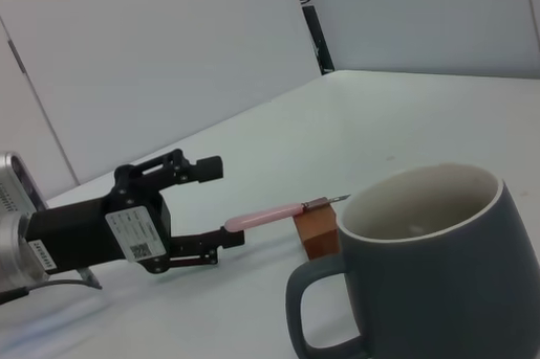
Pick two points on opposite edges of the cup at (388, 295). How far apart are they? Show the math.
True span ≈ 12.5 cm
Endpoints: (287, 320), (536, 261)
Apparent span = √((536 − 287)² + (320 − 261)²) = 256 px
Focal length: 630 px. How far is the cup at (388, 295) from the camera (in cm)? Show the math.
Depth = focal length × true span / apparent span = 630 × 12.5 / 256 = 30.8 cm
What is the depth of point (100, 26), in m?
0.84
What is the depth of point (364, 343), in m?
0.33
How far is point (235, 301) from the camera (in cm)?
45.2
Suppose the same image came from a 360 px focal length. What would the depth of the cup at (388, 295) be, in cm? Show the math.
Depth = focal length × true span / apparent span = 360 × 12.5 / 256 = 17.6 cm
